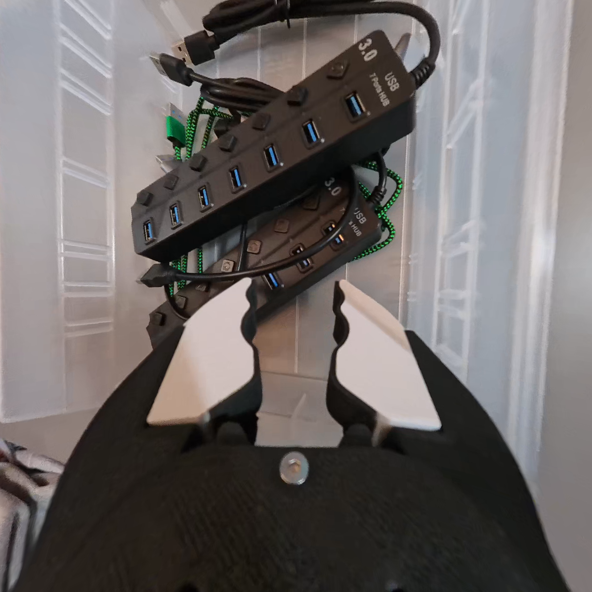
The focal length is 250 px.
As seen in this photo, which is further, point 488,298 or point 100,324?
point 100,324

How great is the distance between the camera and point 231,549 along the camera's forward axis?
4.0 centimetres

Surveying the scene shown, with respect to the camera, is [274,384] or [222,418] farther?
[274,384]

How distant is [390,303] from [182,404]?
5.33 inches

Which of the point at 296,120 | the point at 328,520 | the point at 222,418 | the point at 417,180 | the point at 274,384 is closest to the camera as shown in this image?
the point at 328,520

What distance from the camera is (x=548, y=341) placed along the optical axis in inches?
5.47

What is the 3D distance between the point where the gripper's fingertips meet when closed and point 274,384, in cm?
8.7

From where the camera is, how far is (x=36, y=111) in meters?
0.128

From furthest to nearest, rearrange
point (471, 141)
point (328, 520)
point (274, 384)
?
point (274, 384) → point (471, 141) → point (328, 520)

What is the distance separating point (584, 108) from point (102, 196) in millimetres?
279

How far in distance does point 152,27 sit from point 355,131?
19.2 centimetres

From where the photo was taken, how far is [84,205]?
0.149 metres

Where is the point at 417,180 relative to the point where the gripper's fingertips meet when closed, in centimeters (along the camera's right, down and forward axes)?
(7.6, -6.5, 0.9)

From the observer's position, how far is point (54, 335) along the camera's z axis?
136 millimetres

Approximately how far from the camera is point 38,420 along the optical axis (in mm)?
273

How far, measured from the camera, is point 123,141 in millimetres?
169

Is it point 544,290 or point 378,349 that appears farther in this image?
point 378,349

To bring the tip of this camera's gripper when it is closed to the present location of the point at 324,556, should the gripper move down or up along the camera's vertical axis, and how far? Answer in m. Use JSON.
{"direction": "down", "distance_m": 0.049}

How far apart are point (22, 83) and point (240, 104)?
109 mm

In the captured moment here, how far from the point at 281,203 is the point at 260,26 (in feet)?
0.487

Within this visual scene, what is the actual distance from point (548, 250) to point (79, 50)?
0.790 feet

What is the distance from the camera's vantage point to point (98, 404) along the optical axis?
6.12 inches

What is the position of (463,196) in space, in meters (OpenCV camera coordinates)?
(0.063, -0.037, 0.093)

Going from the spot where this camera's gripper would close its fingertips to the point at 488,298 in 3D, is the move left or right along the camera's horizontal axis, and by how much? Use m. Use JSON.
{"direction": "right", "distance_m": 0.060}

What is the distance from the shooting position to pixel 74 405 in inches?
5.69

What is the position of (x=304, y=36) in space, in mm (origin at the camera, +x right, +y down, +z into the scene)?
(6, -180, 172)

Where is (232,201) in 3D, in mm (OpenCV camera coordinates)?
(-34, -51, 133)
